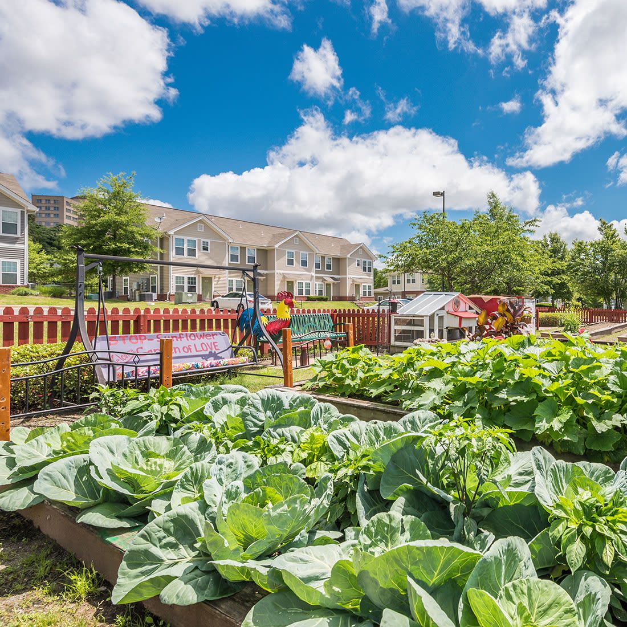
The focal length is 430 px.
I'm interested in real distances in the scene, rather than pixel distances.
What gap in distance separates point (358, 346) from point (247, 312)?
4552mm

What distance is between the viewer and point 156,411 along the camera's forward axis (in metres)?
2.94

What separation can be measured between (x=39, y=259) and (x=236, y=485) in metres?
46.6

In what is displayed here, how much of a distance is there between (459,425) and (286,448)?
3.10ft

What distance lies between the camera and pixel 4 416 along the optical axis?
3156 millimetres

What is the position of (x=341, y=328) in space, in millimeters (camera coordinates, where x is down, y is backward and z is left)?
(443, -13125, -842)

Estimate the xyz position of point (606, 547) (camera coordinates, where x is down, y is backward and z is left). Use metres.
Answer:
(0.72, -1.32, -0.90)

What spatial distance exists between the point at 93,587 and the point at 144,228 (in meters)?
31.2

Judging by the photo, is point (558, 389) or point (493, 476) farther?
point (558, 389)

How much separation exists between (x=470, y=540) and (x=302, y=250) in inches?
1654

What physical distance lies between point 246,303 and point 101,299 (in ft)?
10.9

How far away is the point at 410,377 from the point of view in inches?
143

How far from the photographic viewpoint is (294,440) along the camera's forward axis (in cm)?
246

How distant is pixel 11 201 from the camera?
2697 cm

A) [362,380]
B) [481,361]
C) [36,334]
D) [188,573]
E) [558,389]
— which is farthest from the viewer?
[36,334]

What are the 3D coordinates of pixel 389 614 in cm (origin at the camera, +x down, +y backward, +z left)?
(78, -112, -20)

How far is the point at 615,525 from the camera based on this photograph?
4.47 ft

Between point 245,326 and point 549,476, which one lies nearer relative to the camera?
point 549,476

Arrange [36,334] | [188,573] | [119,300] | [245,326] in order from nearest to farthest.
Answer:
[188,573], [36,334], [245,326], [119,300]

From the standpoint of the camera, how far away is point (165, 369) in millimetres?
4480

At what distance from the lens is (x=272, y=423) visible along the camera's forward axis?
102 inches

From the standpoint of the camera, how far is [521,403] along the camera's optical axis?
2.91 meters

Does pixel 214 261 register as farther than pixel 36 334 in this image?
Yes
